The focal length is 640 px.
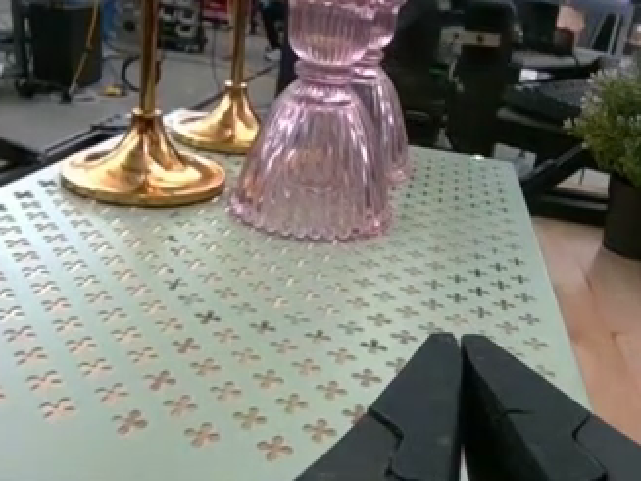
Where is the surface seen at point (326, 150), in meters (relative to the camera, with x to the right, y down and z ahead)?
(0.004, -0.043, 0.307)

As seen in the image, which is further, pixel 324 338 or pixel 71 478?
pixel 324 338

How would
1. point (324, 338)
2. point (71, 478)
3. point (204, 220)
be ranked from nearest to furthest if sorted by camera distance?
point (71, 478) < point (324, 338) < point (204, 220)

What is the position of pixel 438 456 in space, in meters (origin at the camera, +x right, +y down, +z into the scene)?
(0.012, 0.022, 0.064)

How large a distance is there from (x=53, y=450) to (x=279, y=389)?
2.53 inches

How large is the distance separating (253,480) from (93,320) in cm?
9.7

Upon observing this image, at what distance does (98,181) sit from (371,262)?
148 mm

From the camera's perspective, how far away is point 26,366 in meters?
0.206

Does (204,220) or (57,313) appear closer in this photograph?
(57,313)

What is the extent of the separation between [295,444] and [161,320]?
0.080m

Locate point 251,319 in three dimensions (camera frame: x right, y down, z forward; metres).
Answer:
(-0.025, 0.029, 0.243)

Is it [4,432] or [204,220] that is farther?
[204,220]

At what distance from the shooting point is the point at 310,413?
0.636 feet

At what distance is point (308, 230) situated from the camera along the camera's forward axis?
1.032 ft

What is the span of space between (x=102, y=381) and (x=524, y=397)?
156mm

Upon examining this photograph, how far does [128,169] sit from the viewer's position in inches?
13.57

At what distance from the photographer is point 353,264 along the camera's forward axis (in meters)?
0.295

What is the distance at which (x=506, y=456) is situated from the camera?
0.072m

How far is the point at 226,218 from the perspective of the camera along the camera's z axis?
0.332 meters

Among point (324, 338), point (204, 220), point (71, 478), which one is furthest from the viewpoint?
point (204, 220)

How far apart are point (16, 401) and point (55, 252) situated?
102 mm

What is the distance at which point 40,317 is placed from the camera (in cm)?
23.3

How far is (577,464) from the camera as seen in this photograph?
6.0cm
